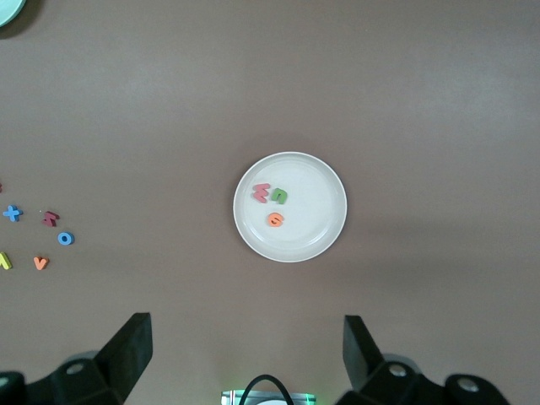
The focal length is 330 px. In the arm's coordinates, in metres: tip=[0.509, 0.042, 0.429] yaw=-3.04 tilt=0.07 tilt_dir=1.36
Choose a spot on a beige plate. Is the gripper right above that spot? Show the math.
Beige plate: pixel (317, 211)
Where the gripper would land: (268, 194)
Offset right in the picture ≈ 0.088 m
Offset up in the picture ≈ -0.032 m
Picture right, in the arm's axes = (cos(yaw), sin(yaw)) = (cos(-3.04), sin(-3.04)) = (-0.995, -0.101)
Picture up, in the arm's axes = (-sin(yaw), cos(yaw)) = (0.101, -0.995)
Move = offset right × picture right + offset up × picture up = 0.088 × (-0.995, -0.101) + (-0.032) × (0.101, -0.995) = (-0.091, 0.023) m
Target = tip + move = (0.509, 0.042) + (-0.091, 0.023) = (0.418, 0.065) m
Distance to move = √((-0.091)² + 0.023²) = 0.094 m
Lined up (within 0.02 m)? 0.094 ≥ 0.02, so no
